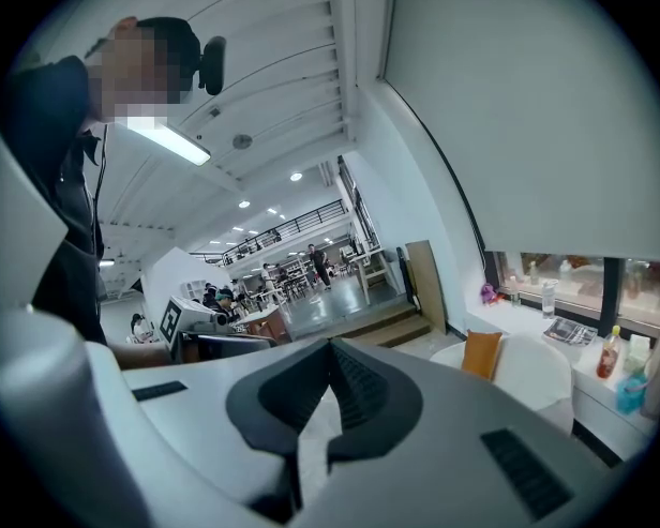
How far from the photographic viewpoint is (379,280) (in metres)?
3.339

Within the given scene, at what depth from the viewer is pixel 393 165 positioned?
4.580 feet

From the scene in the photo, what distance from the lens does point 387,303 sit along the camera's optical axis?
91.85 inches

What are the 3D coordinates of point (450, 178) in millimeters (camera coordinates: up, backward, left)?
(666, -998, -941)

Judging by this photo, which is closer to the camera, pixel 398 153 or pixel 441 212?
pixel 441 212

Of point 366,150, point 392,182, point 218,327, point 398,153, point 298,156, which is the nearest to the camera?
point 218,327

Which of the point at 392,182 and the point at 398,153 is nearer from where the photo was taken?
the point at 398,153

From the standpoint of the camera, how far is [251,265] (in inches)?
143.30

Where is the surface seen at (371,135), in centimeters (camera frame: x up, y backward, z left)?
(146.3, -151.9, -46.6)

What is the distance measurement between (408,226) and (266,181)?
2.129 meters

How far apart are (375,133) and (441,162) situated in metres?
0.807

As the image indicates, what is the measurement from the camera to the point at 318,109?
1.530 metres

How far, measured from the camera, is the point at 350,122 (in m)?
1.664

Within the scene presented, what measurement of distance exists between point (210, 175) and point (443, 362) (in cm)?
298.5

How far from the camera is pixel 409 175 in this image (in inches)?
47.21

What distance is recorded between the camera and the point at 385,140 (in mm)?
1299

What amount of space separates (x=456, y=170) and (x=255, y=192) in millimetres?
2650

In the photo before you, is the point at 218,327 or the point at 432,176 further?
the point at 432,176

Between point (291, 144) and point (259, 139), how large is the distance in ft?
1.619

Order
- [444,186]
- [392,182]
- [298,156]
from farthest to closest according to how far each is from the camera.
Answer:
1. [298,156]
2. [392,182]
3. [444,186]

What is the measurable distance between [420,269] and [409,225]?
53.4cm

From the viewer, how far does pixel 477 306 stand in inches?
39.32

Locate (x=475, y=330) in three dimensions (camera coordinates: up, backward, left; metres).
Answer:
(-0.529, -0.964, -1.130)
